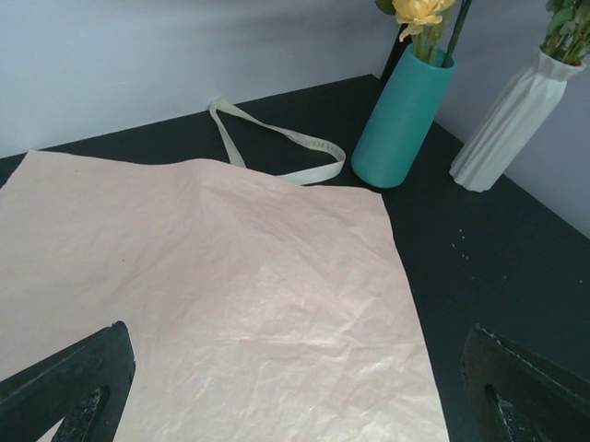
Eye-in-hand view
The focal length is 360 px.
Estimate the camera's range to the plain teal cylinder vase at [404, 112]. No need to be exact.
51 centimeters
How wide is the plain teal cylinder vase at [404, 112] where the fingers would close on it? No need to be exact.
8 centimeters
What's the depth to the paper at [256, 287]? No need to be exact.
44 centimeters
